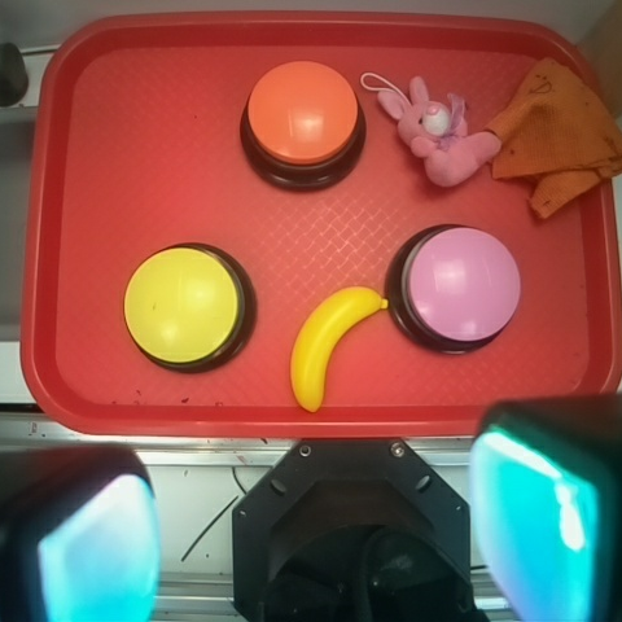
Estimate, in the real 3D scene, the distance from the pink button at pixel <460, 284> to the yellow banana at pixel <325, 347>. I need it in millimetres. 93mm.
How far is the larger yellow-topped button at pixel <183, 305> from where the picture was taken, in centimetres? 25.9cm.
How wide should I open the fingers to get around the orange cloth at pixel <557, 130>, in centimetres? 7.9cm.
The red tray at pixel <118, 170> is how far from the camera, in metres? 0.300m.
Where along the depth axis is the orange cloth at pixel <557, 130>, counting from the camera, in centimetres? 26.5cm.
